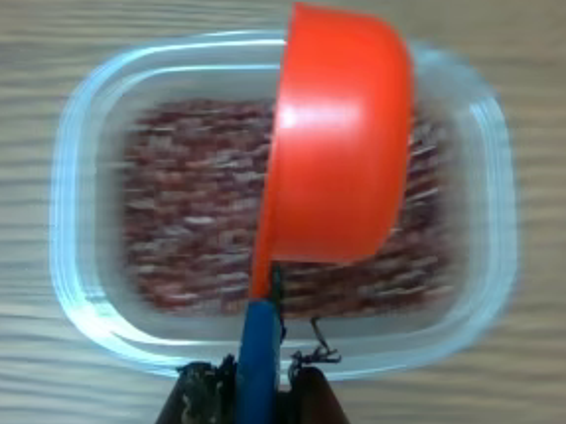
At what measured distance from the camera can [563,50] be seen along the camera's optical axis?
31.0 cm

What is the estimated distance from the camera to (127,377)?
28.3 centimetres

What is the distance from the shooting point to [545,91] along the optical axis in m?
0.307

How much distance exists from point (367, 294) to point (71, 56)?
0.173 metres

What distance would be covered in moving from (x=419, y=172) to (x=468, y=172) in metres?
0.022

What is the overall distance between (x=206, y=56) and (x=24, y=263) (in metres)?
0.131

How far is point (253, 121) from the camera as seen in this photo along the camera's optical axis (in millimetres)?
265

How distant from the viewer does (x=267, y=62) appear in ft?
0.752

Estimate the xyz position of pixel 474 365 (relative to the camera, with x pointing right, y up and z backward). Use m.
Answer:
(0.086, -0.068, -0.293)

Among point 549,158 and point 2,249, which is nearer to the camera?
point 2,249

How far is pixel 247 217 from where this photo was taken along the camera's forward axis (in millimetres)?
267

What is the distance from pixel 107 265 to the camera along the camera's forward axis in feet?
0.765

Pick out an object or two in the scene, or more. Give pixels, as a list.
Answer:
- red scoop (340, 131)

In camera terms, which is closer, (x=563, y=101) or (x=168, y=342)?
(x=168, y=342)

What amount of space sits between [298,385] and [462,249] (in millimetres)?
177

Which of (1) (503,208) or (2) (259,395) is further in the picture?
(1) (503,208)

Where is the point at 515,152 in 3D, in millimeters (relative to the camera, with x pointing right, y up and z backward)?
(110, 28, -303)

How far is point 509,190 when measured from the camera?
0.739 ft
